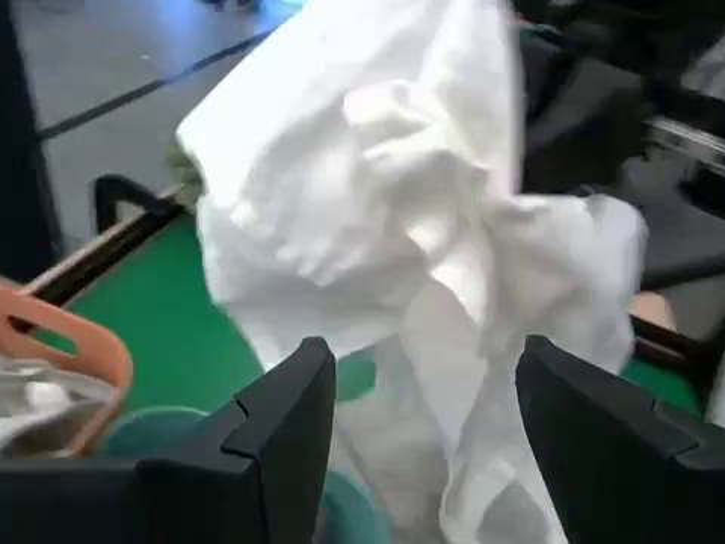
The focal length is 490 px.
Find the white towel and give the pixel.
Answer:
(390, 197)

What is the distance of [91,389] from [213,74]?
325.9 centimetres

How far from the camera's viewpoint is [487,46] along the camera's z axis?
17.4 centimetres

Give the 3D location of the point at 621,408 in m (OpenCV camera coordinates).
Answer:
(0.038, 0.020, 0.069)

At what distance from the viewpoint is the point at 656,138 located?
215 mm

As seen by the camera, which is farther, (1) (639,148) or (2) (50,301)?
(2) (50,301)

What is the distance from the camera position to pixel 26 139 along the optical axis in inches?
44.48

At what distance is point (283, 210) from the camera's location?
0.589 ft

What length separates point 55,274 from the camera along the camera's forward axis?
0.518 meters

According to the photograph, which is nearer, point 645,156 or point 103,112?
point 645,156

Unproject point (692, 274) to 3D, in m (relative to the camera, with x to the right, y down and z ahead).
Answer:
(0.400, 0.003, 0.575)

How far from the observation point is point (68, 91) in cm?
259.0

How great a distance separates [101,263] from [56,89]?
2578 millimetres

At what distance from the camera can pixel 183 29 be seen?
364.8cm

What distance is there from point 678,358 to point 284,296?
676 millimetres

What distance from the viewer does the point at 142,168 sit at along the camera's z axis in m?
2.237

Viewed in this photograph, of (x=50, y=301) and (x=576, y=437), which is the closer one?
(x=576, y=437)

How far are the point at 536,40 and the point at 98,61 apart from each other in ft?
11.065
